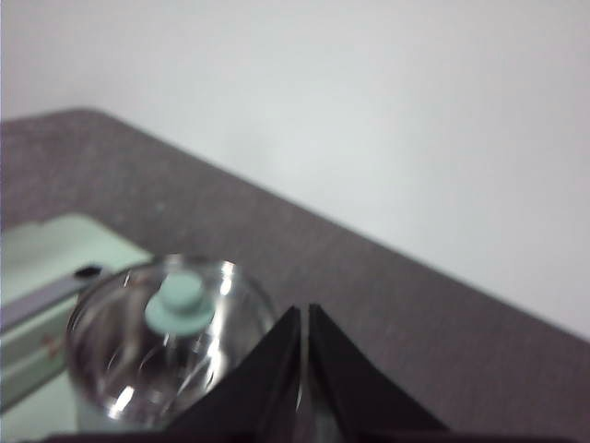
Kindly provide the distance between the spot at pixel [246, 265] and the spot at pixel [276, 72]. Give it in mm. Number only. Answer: 347
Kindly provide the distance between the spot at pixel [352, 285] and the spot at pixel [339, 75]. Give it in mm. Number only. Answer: 338
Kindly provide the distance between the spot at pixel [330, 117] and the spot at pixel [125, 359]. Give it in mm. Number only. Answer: 506
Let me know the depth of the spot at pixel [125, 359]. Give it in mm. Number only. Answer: 340
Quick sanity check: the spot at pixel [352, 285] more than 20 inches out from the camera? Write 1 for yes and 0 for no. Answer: 1
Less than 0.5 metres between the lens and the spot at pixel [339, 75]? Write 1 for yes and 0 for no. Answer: 0
